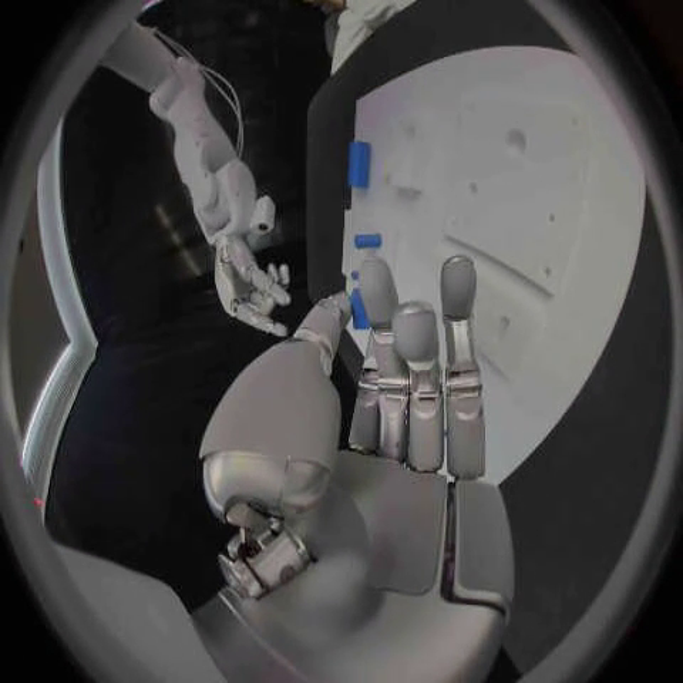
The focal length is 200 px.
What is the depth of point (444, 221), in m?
0.162
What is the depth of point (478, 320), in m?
0.146
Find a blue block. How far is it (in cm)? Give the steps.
Position in the image: (359, 152)
Edge pixels: (357, 186), (360, 141)
Span in the image = √((360 - 357)² + (186 - 141)²) = 45 px
Actual span ≈ 5.5 cm
Distance = focal length × actual span / span in the image = 200 × 5.5 / 45 = 24.4 cm
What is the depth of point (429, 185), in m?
0.167
